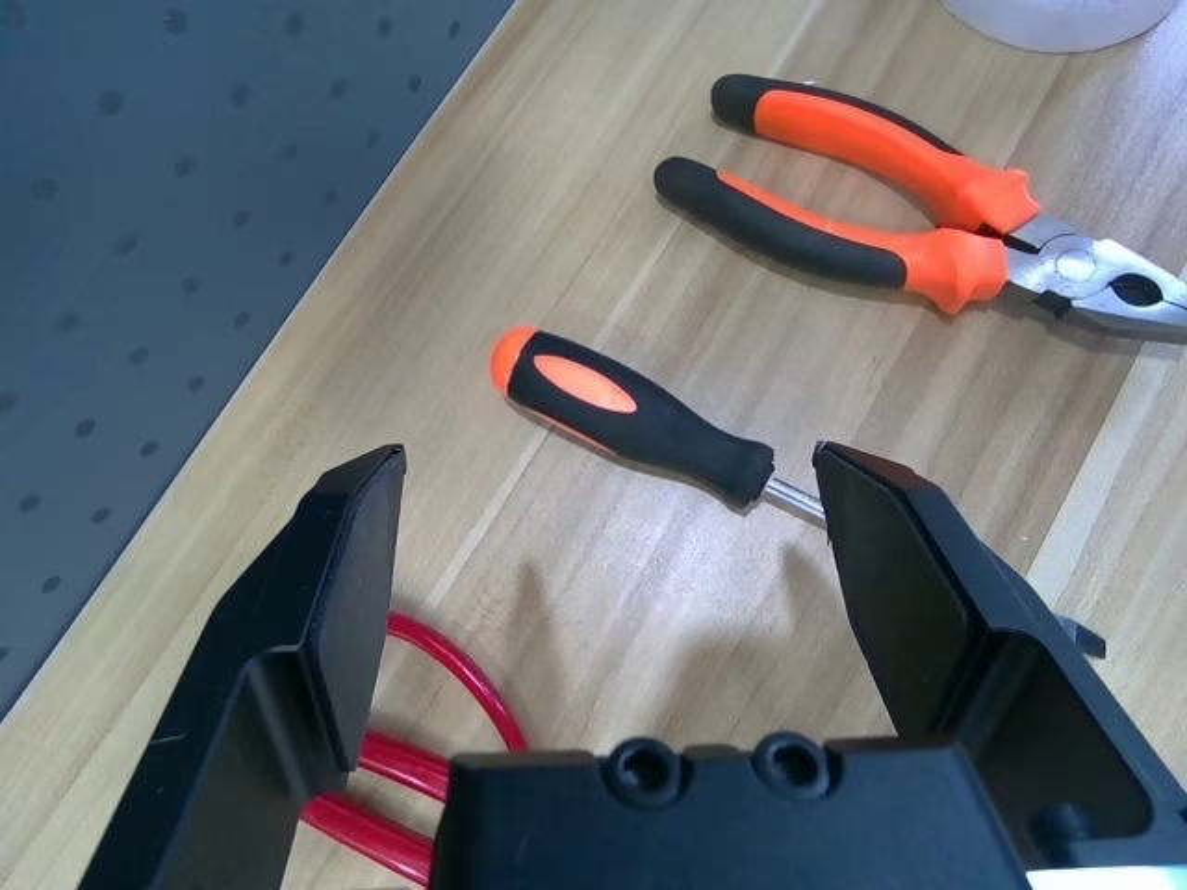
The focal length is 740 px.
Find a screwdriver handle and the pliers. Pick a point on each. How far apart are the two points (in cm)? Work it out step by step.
Screwdriver handle: pixel (546, 371), depth ≈ 20.3 cm
Pliers: pixel (995, 240), depth ≈ 19.6 cm
Gap in the image plane ≈ 12.6 cm
Depth gap = 20.3 − 19.6 = 0.7 cm
Straight-line distance = √(gap in the image plane² + depth gap²) = √(12.6² + 0.7²) = 12.6 cm
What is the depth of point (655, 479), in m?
0.214
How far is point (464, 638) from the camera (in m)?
0.214
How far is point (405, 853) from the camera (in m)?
0.182
